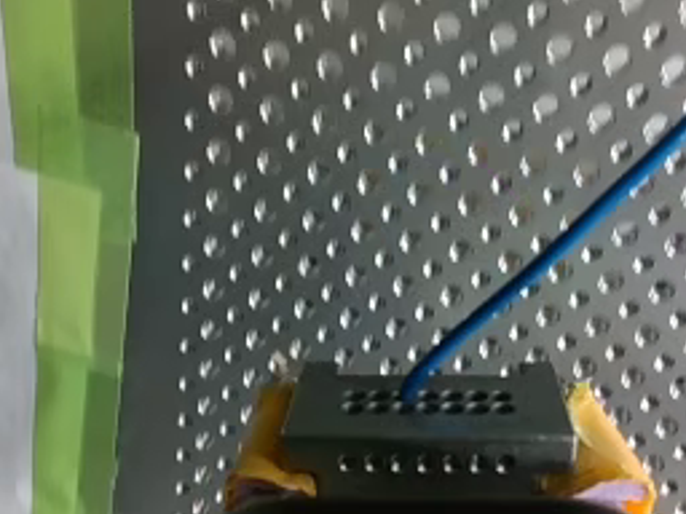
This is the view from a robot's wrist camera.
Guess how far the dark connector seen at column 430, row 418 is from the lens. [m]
0.116

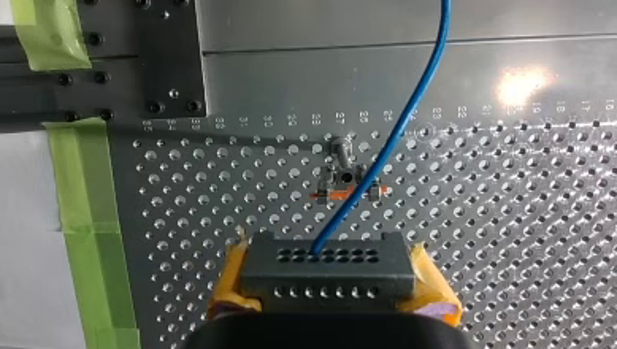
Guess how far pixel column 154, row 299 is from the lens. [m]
0.433

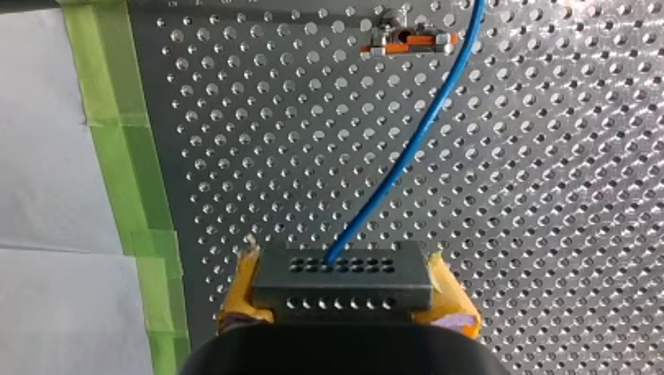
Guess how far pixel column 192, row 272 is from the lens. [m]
0.446

